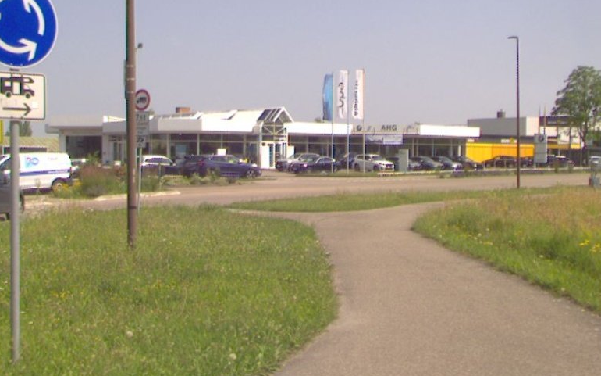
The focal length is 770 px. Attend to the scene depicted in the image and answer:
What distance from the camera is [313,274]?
9814mm

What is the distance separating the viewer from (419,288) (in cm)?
975

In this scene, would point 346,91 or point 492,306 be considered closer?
point 492,306

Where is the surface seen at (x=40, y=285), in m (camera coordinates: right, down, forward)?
(-2.72, 0.98, 7.89)

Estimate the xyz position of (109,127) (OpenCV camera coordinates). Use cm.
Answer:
(-1951, -589, 7716)

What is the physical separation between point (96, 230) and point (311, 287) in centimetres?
579

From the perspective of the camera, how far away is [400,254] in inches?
516

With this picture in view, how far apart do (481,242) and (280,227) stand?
5.13 metres

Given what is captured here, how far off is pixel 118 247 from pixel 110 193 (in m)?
20.0

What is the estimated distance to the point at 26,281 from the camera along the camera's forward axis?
7.95 m

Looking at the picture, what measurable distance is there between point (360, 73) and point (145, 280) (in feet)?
171

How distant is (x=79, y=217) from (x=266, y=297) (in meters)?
8.65

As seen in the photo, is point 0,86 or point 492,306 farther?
point 492,306

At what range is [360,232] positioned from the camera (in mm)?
17162

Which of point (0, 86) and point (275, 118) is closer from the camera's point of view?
point (0, 86)

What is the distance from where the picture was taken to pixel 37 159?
34641 mm

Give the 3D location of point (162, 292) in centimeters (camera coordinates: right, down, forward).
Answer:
(-148, 108, 816)

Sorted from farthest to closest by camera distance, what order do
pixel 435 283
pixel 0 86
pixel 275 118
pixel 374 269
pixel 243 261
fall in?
pixel 275 118
pixel 374 269
pixel 243 261
pixel 435 283
pixel 0 86

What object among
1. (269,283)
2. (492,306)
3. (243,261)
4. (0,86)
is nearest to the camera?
(0,86)

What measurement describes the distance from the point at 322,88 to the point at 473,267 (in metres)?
50.3

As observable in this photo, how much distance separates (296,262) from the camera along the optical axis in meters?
11.3

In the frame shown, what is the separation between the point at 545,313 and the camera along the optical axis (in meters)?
8.15

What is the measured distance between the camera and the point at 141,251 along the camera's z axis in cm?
1124
